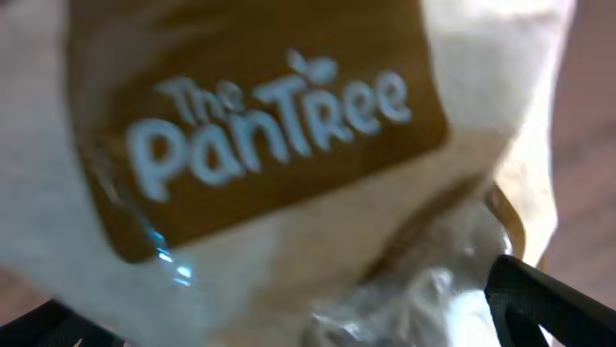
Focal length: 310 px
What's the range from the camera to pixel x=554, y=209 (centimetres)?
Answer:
9.5 cm
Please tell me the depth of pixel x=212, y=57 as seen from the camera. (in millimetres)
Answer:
75 mm
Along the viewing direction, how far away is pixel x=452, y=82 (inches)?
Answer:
3.2 in
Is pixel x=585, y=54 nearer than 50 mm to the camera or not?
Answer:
No
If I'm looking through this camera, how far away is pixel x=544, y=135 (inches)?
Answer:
3.5 in
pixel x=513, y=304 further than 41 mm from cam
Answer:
Yes
